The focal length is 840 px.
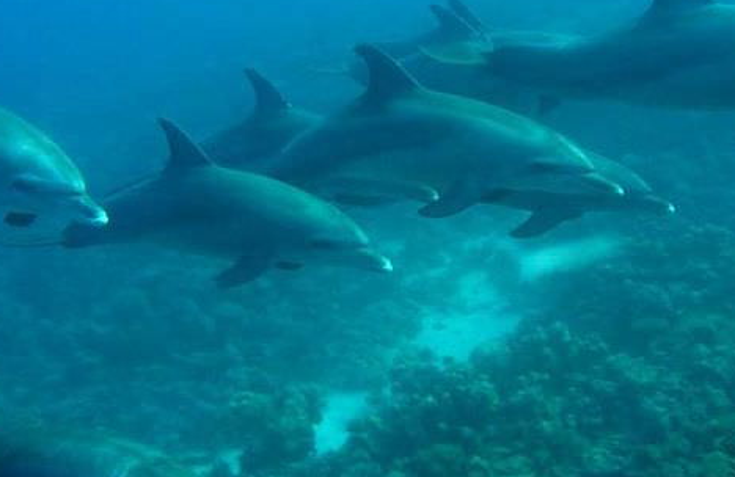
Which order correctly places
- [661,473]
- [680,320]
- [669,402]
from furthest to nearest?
[680,320] > [669,402] > [661,473]

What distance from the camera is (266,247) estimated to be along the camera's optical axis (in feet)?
21.2

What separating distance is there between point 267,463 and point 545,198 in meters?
6.02

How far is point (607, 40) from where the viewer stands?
21.0 feet

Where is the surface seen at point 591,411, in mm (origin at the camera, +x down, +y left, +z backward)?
(1976, -2549, -9542)

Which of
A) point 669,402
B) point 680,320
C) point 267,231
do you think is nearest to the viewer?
point 267,231

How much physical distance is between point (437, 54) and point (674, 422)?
480cm

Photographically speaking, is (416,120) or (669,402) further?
(669,402)

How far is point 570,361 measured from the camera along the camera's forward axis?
1083 centimetres

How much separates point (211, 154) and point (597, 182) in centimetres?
364

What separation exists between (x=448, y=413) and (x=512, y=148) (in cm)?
397

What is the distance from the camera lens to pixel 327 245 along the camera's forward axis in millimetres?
6416

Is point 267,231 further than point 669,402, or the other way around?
point 669,402

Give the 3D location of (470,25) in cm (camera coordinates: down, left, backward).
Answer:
(-210, -102, -832)

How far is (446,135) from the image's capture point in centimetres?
635

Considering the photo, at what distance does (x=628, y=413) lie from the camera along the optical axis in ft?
30.8

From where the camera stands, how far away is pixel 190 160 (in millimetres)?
6695

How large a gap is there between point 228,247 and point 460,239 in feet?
37.5

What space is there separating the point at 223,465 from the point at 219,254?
5.09 m

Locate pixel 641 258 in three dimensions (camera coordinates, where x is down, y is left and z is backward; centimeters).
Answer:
(33, -460, -1406)

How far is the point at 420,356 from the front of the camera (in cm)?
1331

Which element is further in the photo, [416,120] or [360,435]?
[360,435]

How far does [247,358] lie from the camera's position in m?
14.4
